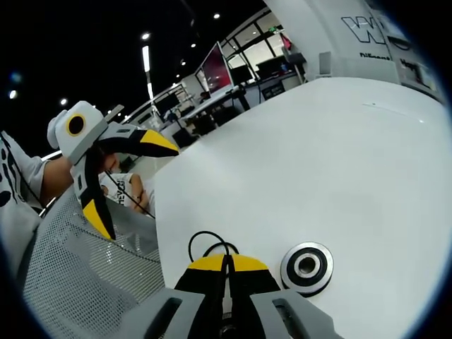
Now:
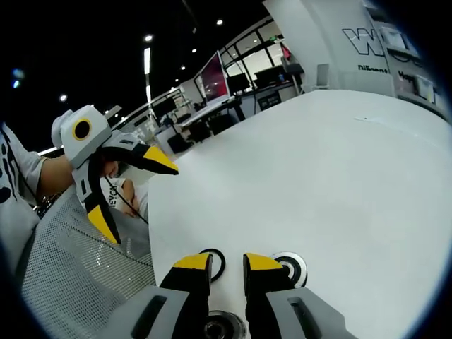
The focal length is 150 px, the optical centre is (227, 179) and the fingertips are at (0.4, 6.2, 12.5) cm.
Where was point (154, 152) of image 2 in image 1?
[151, 135]
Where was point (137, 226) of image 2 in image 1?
[143, 221]
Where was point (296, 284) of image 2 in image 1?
[323, 277]
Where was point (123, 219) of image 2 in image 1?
[129, 215]
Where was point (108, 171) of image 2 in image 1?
[108, 165]
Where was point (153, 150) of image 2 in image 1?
[150, 133]
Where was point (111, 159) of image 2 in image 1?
[110, 151]
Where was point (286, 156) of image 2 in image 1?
[296, 142]
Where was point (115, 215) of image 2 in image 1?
[114, 209]
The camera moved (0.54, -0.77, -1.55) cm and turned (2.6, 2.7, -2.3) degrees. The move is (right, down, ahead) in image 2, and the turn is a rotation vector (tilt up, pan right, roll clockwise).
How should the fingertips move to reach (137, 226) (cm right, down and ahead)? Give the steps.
Match in image 1: (143, 221)
Lens distortion: too large to triangulate
Depth by eye ≈ 26.5 cm
Right of the camera ≈ -19.2 cm
Down from the camera ≈ 9.9 cm
Offset = (right, down, depth) - fingertips = (-19.2, 9.9, 26.5) - (0.4, 6.2, 12.5) = (-19.6, 3.7, 14.0) cm
Between the fingers? no
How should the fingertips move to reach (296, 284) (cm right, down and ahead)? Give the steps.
Match in image 1: (323, 277)
Lens distortion: too large to triangulate
Depth by eye ≈ 8.8 cm
Right of the camera ≈ 5.5 cm
Down from the camera ≈ 8.3 cm
Offset = (right, down, depth) - fingertips = (5.5, 8.3, 8.8) - (0.4, 6.2, 12.5) = (5.1, 2.1, -3.7) cm
Between the fingers? no
